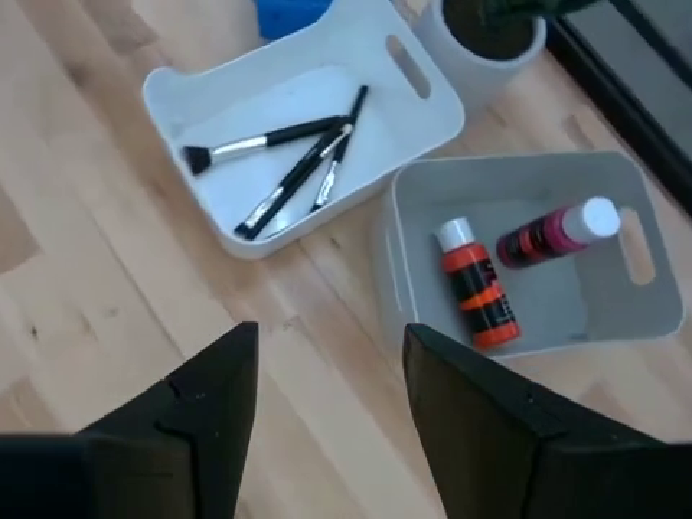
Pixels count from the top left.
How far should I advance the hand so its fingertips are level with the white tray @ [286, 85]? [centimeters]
33.5
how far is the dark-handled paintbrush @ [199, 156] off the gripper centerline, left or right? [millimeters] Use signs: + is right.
-80
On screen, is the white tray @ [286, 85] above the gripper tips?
yes
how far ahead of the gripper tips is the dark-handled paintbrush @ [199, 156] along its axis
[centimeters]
27.3
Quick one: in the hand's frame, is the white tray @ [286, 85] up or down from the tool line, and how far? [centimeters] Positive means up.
5.7
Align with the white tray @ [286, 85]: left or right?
left
